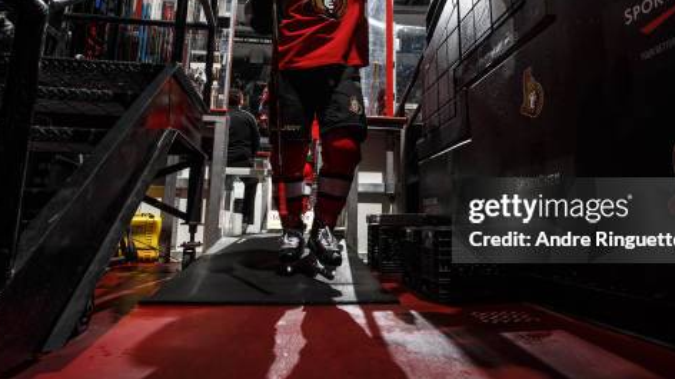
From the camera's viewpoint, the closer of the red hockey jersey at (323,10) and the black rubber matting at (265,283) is the black rubber matting.
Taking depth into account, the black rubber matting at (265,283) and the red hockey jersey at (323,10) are one hundred forty-eight centimetres apart.
